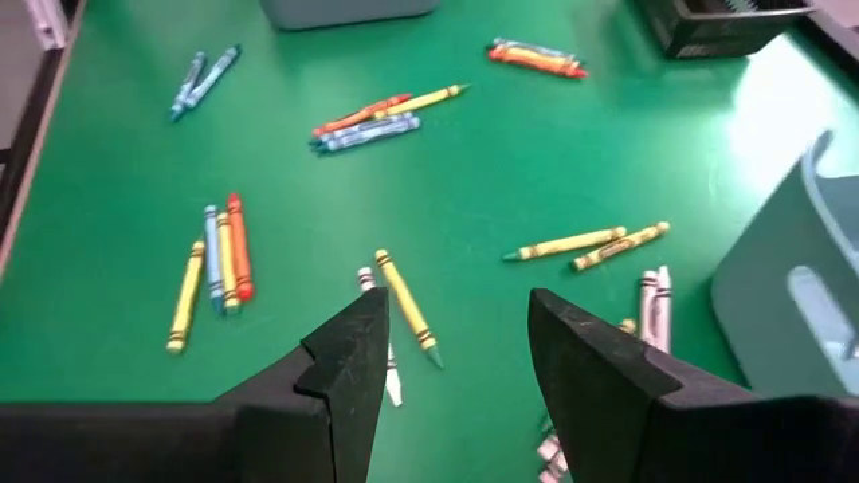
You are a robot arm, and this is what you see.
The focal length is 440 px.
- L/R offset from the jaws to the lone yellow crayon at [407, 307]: left 2.4 cm
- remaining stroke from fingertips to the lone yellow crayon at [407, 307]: 15.5 cm
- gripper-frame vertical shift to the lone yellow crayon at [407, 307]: down 8.7 cm
